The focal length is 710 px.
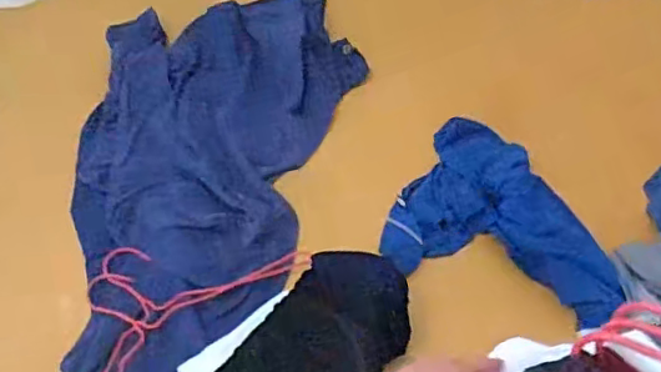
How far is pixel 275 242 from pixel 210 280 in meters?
0.100

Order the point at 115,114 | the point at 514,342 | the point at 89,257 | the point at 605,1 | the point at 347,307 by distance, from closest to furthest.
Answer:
the point at 514,342 < the point at 347,307 < the point at 89,257 < the point at 115,114 < the point at 605,1

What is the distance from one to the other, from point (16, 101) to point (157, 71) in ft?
1.136

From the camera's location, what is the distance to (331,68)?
1.109 metres

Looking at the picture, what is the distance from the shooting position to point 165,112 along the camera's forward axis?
3.509 feet

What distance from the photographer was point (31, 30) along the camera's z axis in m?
1.298

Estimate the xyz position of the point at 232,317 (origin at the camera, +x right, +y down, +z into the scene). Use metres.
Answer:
(-0.126, 0.169, 0.908)

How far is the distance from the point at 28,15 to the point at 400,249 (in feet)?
2.751

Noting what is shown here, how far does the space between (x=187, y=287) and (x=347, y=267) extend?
21.2 centimetres

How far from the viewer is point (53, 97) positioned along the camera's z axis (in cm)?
131.3

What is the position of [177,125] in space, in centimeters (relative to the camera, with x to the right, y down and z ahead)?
(-22.9, -9.1, 105.7)

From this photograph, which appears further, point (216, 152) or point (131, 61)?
point (131, 61)

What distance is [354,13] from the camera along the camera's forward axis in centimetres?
137.8

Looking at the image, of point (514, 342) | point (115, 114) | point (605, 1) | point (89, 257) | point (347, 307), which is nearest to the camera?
point (514, 342)

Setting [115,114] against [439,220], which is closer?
[439,220]

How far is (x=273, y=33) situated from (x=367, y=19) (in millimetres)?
302

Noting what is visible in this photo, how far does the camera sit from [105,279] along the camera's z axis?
0.910m

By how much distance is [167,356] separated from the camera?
86.5 cm

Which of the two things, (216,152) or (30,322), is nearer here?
(216,152)

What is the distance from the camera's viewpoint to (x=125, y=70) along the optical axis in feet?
3.678

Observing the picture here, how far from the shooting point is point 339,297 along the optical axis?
2.766 feet

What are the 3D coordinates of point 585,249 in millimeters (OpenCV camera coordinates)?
(325, 80, 899)

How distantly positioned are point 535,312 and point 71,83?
36.41 inches
